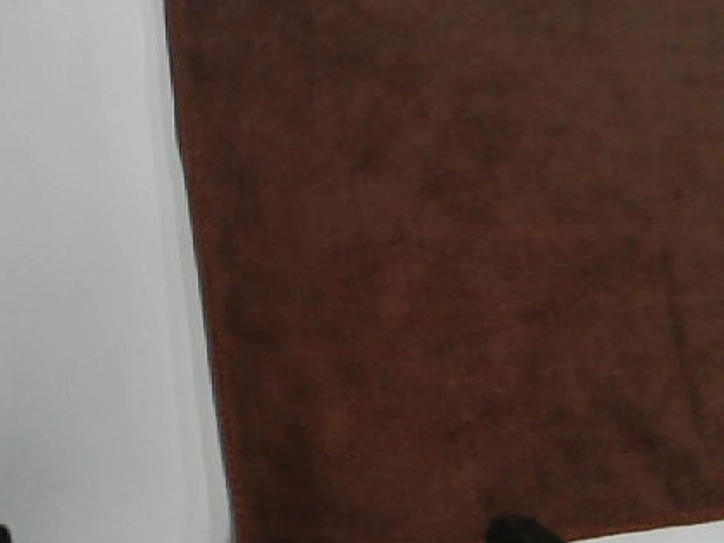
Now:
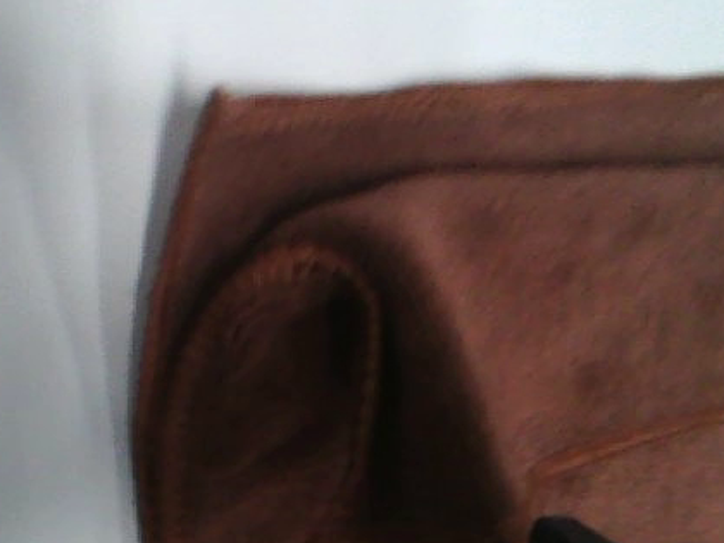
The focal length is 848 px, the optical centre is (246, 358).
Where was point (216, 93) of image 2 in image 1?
out of view
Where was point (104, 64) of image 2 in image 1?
out of view
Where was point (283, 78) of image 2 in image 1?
out of view
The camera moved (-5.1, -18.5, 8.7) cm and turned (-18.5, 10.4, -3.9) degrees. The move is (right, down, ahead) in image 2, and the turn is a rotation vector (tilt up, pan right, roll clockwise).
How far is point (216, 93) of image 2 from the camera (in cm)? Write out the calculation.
In image 1: out of view, so can't triangulate
Depth by eye ≈ 13.4 cm
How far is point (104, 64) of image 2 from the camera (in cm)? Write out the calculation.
In image 1: out of view, so can't triangulate
Depth by eye ≈ 12.7 cm
